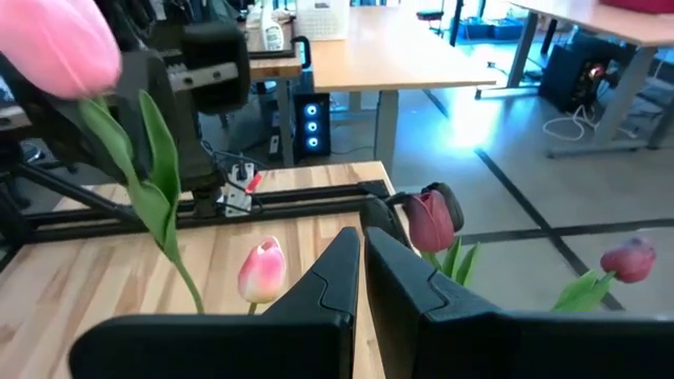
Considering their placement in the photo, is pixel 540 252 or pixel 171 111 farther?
pixel 540 252

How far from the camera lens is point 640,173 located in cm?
225.6

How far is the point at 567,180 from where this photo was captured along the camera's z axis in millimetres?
2211

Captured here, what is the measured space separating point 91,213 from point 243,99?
2.132ft

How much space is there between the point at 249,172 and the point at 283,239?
222 millimetres

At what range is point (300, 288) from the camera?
66 millimetres

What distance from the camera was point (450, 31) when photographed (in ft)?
14.340

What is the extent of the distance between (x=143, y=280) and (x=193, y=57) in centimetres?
51.2

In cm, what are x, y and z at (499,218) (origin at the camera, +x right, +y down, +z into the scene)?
(94.0, 18.4, 193.7)

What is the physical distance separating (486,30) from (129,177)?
527.2cm

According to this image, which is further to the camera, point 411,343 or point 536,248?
point 536,248

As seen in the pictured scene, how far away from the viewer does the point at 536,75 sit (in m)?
3.491

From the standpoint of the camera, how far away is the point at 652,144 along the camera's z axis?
2489mm

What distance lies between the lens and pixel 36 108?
17.4cm

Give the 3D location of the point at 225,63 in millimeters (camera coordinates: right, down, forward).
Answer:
(-74, -84, 233)

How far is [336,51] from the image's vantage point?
1730mm

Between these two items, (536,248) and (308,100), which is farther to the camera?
(308,100)
